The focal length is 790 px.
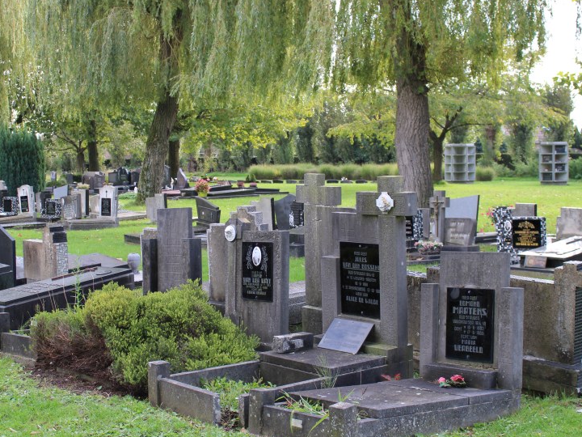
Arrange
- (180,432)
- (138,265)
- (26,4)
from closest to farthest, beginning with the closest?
(180,432) < (138,265) < (26,4)

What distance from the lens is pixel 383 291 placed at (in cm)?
745

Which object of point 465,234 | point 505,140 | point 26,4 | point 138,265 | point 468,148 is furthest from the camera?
point 505,140

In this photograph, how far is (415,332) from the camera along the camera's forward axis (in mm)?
8117

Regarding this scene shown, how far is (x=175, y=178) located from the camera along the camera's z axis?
37275mm

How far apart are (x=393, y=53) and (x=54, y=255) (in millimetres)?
8705

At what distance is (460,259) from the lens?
6671mm

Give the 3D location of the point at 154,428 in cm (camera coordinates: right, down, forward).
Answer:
(-101, 156, 584)

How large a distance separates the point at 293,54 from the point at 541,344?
10557 mm

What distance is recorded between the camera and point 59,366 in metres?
7.54

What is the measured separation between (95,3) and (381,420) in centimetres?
1837

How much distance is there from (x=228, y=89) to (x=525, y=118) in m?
27.1

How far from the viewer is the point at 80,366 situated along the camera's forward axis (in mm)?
7356

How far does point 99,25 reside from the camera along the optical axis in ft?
69.5

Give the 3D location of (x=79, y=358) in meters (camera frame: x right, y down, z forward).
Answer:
(-2.01, 1.34, 7.46)

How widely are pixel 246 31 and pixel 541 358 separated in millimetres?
11532

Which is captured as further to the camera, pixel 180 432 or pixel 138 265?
pixel 138 265

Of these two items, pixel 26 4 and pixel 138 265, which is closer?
pixel 138 265

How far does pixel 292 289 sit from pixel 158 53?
13.6 meters

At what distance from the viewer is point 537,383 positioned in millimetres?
7007

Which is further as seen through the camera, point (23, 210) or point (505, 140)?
point (505, 140)

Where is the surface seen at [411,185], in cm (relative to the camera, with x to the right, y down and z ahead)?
(267, -72, 1770)

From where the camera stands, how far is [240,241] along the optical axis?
26.9ft
